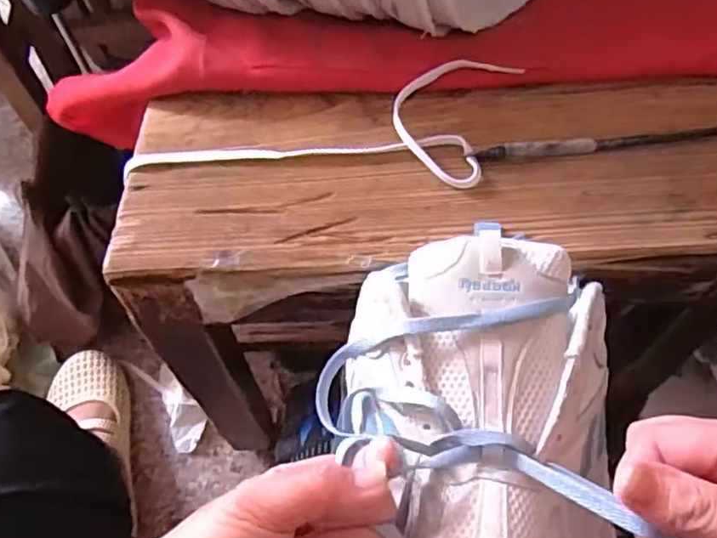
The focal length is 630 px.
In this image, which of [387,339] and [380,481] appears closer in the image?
[380,481]

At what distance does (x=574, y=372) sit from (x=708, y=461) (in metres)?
0.073

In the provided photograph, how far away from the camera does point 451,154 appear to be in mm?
411

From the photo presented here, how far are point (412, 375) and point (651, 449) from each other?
11.3cm

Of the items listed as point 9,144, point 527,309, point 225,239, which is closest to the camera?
point 527,309

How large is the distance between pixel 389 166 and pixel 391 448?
7.82 inches

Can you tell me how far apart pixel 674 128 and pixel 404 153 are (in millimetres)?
192

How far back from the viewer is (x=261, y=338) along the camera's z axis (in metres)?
0.702

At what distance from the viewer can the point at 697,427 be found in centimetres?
26.8

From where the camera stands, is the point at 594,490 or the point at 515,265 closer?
the point at 594,490

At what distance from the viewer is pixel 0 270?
87.7cm

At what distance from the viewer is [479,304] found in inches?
12.56

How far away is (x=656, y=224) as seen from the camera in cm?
39.2

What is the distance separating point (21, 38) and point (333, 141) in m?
0.577

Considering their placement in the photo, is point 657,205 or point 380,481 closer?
point 380,481

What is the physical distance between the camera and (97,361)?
810 mm

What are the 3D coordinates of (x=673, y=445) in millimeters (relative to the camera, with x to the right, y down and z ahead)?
(134, 75, 268)

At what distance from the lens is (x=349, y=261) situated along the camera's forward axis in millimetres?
383

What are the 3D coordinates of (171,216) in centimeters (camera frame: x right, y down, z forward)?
(-11.8, -3.4, 40.2)

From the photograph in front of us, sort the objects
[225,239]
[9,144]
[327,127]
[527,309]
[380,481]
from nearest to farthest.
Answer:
[380,481]
[527,309]
[225,239]
[327,127]
[9,144]

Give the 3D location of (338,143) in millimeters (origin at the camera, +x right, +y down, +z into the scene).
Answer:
(-14, -87, 431)

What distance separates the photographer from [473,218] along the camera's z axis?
39.4 centimetres

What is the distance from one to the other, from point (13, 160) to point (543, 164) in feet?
3.041
